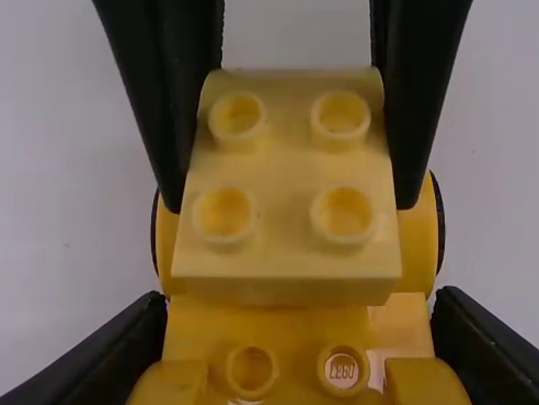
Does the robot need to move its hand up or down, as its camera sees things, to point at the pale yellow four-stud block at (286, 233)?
Nudge it up.
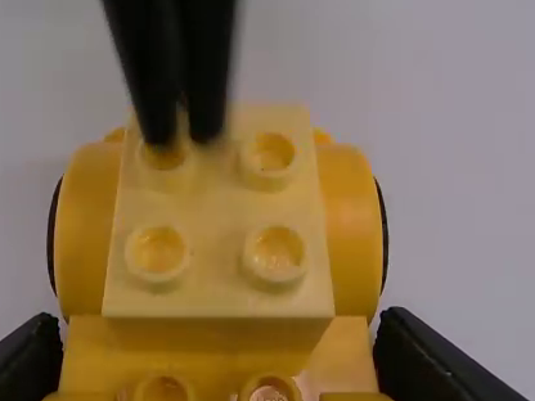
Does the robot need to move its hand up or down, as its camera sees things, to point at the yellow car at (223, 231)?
Nudge it up.
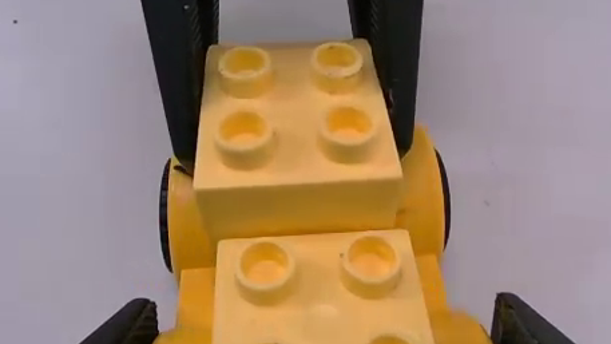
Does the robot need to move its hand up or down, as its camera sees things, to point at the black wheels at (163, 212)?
Nudge it up.
